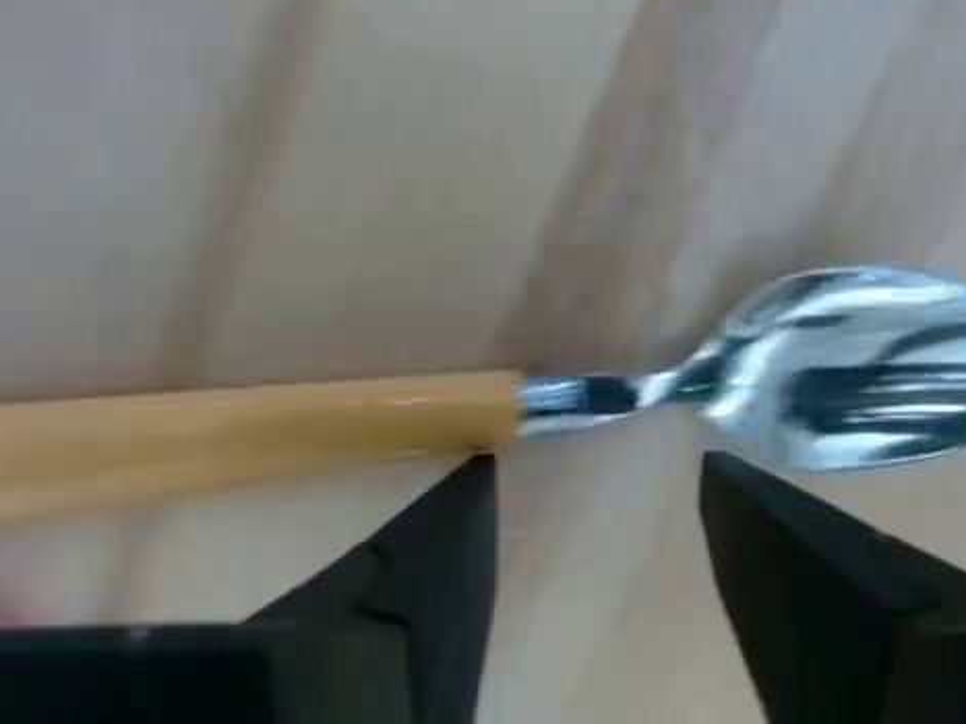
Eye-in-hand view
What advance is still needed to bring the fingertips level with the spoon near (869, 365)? Something like 0.7 cm.
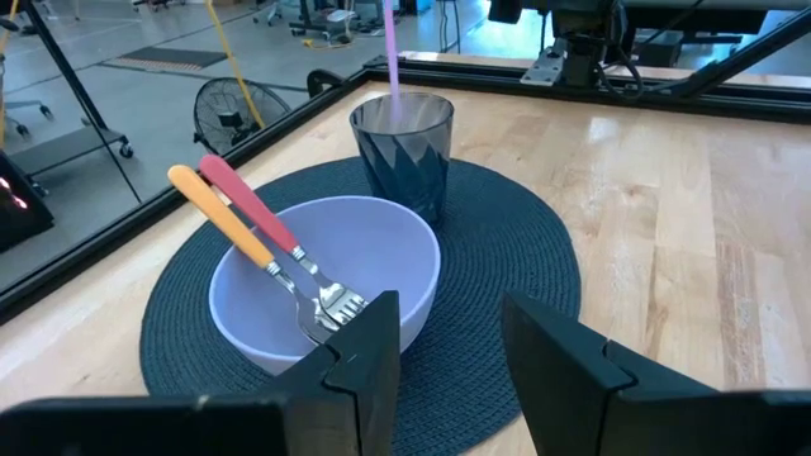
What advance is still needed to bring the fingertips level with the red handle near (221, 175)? Something like 19.2 cm.
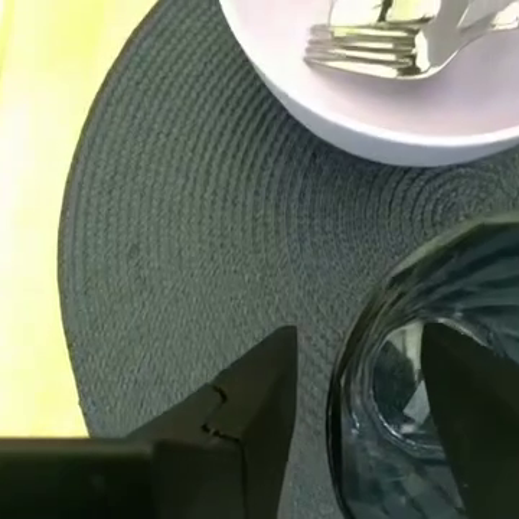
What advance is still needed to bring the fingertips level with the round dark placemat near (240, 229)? Something like 11.0 cm.
